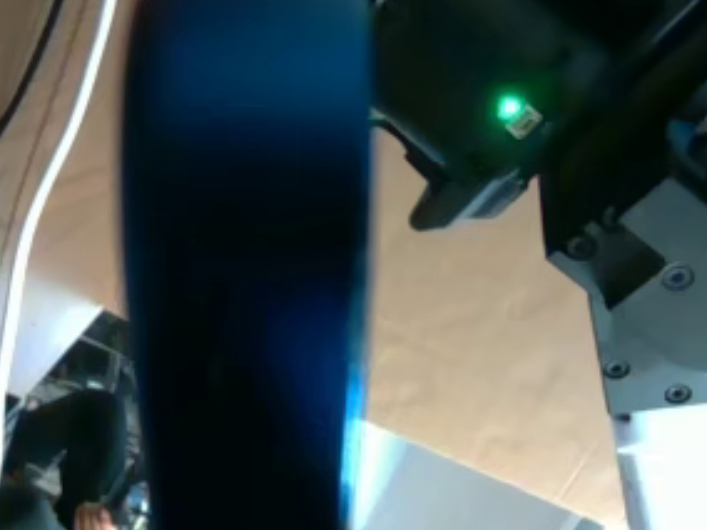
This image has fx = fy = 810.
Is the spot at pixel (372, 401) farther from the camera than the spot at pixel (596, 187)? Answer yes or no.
yes

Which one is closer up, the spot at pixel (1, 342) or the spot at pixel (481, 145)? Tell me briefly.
It looks like the spot at pixel (481, 145) is nearer.

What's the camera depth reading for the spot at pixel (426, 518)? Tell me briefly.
I'd say 143.1 in.

